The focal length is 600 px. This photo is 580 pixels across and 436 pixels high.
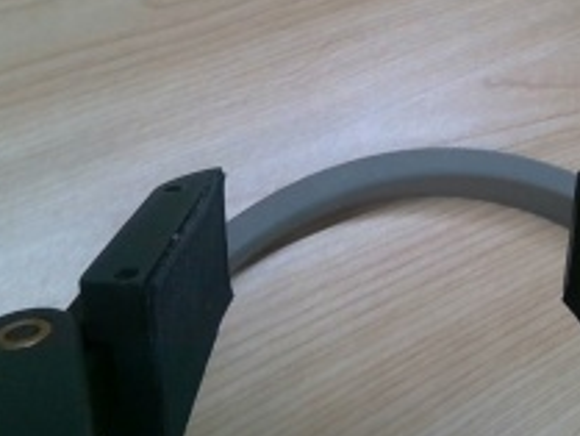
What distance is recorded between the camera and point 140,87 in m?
0.155

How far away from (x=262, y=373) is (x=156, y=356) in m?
0.075

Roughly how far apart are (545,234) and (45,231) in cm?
13.3

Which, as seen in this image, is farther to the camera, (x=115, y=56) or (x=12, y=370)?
(x=115, y=56)

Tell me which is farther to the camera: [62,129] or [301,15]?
[301,15]

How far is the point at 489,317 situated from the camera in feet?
0.523

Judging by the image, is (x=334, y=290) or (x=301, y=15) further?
(x=301, y=15)

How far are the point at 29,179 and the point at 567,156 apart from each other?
152 millimetres

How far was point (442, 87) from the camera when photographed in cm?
17.8

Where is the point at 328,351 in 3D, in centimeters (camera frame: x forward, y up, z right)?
(14.7, -3.2, 1.0)

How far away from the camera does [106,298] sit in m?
0.069

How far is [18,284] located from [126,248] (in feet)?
0.235

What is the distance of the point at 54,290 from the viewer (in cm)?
13.7

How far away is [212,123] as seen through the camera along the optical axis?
0.157 m

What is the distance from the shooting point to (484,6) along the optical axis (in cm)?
19.2

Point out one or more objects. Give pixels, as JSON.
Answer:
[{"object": "grey ring", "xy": [412, 179]}]

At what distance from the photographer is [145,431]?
7.3cm

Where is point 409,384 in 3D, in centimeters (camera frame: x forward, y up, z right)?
(14.9, -4.1, 3.0)
